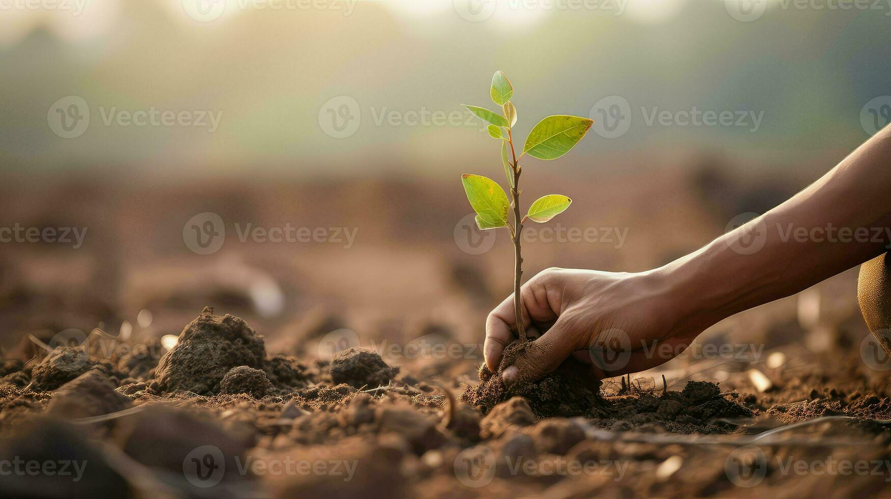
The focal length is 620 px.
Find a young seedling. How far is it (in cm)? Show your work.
Pixel: (495, 197)
Opposite edges: (506, 77), (519, 338)
Size in the image = √((519 - 506)² + (338 - 77)²) = 261 px
Real size ≈ 17.5 cm
Depth = focal length · real size / size in the image = 620 · 17.5 / 261 = 41.6 cm
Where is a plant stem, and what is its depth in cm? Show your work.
Pixel: (516, 242)
Opposite edges: (509, 128), (521, 340)
Size in the image = √((521 - 509)² + (340 - 128)²) = 212 px
Real size ≈ 14.4 cm
Depth = focal length · real size / size in the image = 620 · 14.4 / 212 = 42.1 cm
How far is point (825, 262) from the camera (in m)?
0.378
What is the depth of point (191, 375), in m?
0.437
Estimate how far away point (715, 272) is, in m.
0.394
